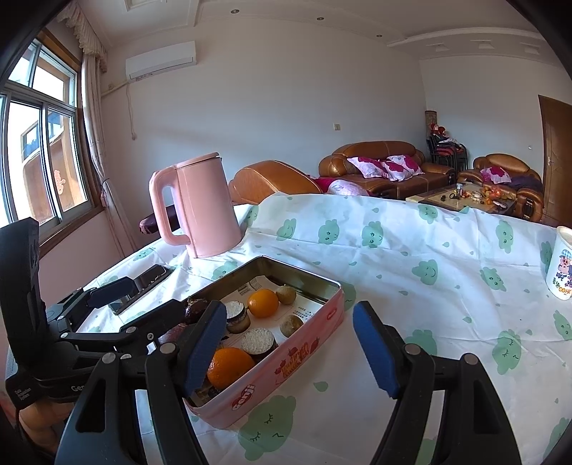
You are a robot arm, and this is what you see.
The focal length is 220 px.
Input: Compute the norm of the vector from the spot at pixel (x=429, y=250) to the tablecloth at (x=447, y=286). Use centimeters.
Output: 10.0 centimetres
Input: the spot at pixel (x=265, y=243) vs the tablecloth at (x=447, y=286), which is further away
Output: the spot at pixel (x=265, y=243)
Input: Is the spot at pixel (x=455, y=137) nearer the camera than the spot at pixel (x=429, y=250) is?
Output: no
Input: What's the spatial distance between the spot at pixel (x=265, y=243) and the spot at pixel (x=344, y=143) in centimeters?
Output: 286.8 centimetres
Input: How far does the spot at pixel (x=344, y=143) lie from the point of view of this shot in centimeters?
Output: 279.0 centimetres
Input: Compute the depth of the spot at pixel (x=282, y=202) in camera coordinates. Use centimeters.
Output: 52.3 centimetres
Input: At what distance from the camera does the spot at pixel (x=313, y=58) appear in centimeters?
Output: 215.1 centimetres
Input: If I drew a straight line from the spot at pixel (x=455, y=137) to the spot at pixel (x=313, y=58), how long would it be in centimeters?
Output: 304.5 centimetres
